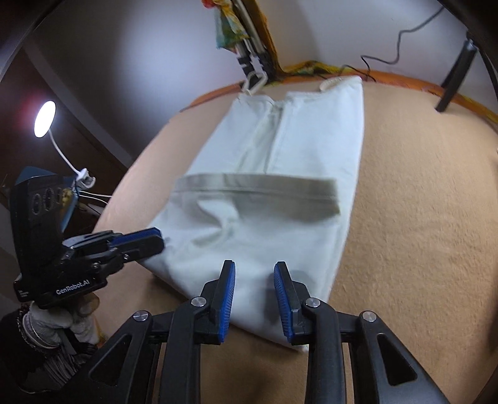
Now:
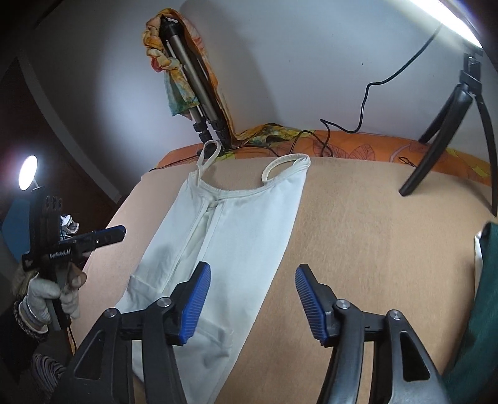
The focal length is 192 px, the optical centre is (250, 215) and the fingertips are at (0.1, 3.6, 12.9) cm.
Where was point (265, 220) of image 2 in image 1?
[339, 109]
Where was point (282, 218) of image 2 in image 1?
[354, 110]
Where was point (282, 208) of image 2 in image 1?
[352, 103]
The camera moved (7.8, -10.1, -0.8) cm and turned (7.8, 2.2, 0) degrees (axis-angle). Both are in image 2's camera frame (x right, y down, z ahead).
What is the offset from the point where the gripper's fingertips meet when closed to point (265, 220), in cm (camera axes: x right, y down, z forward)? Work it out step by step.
Same point in image 1: (339, 109)
Lens distortion: too large to triangulate
Estimated depth ~ 20.8 cm
Right of the camera = (x - centre x) * depth / focal length = (265 - 250) * 20.8 / 192 = 1.6 cm
Down from the camera = (y - centre y) * depth / focal length = (220 - 215) * 20.8 / 192 = 0.5 cm
From the fingertips = (right, down, depth) - fingertips = (1.6, 0.5, 20.8) - (0.1, 3.6, 12.9) = (1.5, -3.1, 7.9) cm
Between the fingers? no
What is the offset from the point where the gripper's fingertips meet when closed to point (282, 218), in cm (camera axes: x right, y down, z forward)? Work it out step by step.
Same point in image 1: (354, 110)
Lens distortion: too large to triangulate
Estimated depth ~ 20.2 cm
Right of the camera = (x - centre x) * depth / focal length = (282 - 250) * 20.2 / 192 = 3.4 cm
Down from the camera = (y - centre y) * depth / focal length = (218 - 215) * 20.2 / 192 = 0.3 cm
From the fingertips = (right, down, depth) - fingertips = (3.4, 0.3, 20.2) - (0.1, 3.6, 12.9) = (3.3, -3.3, 7.3) cm
Between the fingers? no
